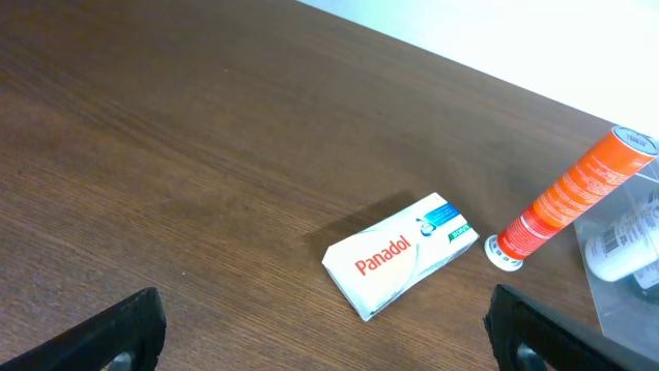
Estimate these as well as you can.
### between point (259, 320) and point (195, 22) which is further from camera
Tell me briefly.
It would be point (195, 22).

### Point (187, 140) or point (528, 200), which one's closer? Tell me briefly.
point (187, 140)

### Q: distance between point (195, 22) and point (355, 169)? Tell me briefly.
About 31.0 cm.

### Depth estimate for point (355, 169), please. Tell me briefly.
About 32.9 cm from the camera.

